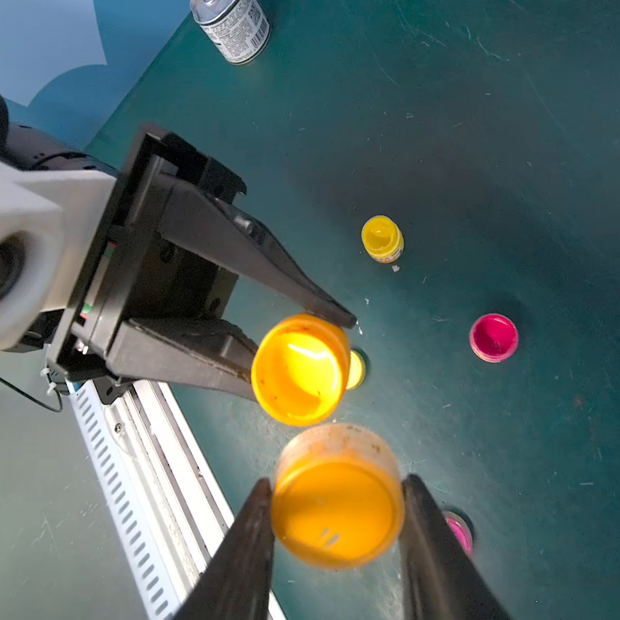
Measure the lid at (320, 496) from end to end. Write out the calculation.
Actual size ~ 3.1 cm
Edges: (273, 496), (402, 496)
Size in the image = 402 - 273 = 129 px
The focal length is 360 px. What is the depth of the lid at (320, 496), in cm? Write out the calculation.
Depth = focal length * actual size / size in the image = 360 * 3.1 / 129 = 8.7 cm
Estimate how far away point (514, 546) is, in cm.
25.7
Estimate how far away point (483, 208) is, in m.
0.313
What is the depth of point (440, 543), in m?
0.071
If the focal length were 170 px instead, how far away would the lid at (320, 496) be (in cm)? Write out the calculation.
Depth = focal length * actual size / size in the image = 170 * 3.1 / 129 = 4.1 cm
